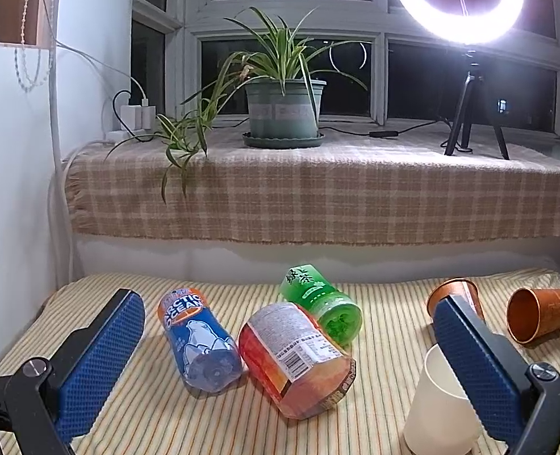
- I want to know how far point (460, 435) is from the camera. No need to be exact.
- About 8 inches.
- Estimate how far from the lens point (150, 386) is. No need to be exact.
- About 13 inches.
- Distance of the cream cup @ (441, 410) from the lens? No need to be exact.
- About 8 inches.
